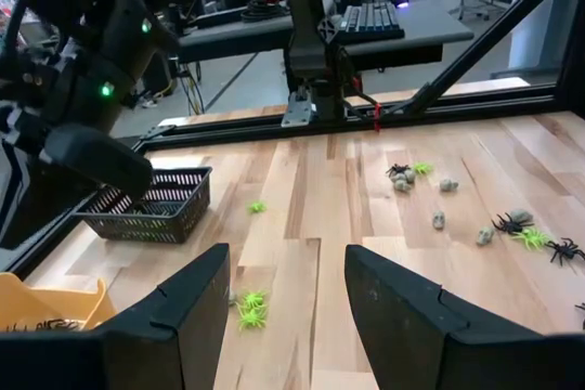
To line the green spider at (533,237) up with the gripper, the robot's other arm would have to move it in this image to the left.
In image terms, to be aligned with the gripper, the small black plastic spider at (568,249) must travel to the left.
